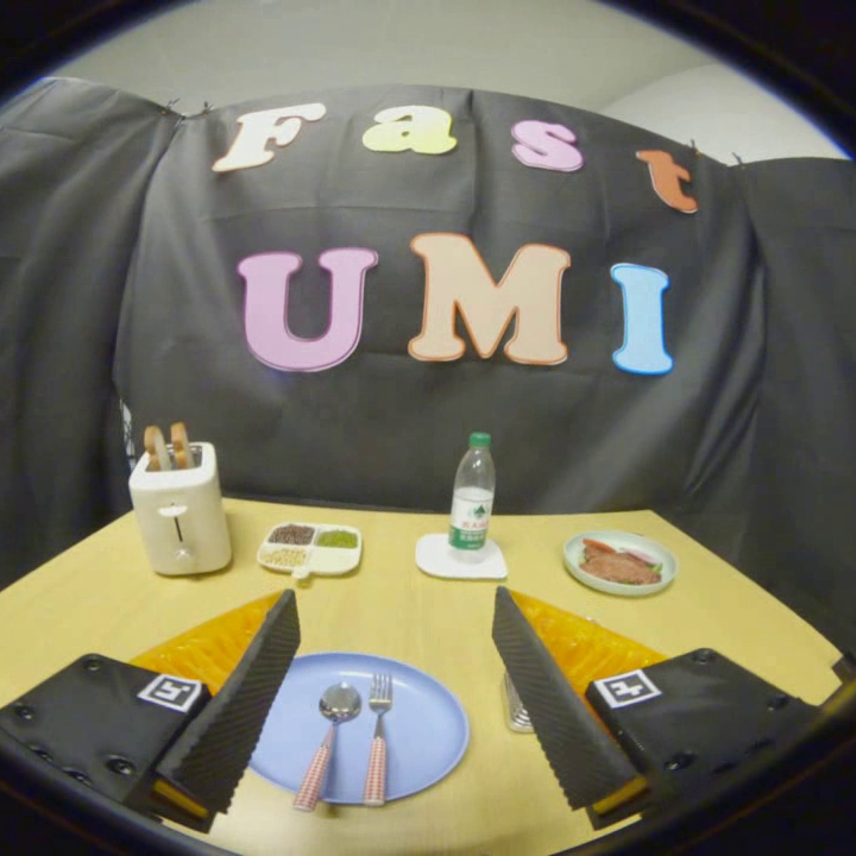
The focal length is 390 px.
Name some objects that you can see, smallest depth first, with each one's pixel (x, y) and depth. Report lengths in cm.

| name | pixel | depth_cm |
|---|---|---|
| white toaster | [180, 513] | 44.4 |
| red meat slice | [615, 566] | 51.0 |
| white divided tray | [301, 561] | 54.1 |
| clear plastic bottle | [474, 482] | 56.0 |
| white coaster | [433, 555] | 60.1 |
| colorful foam letter | [266, 275] | 76.3 |
| colorful foam letter | [459, 281] | 77.1 |
| colorful foam letter | [642, 351] | 79.4 |

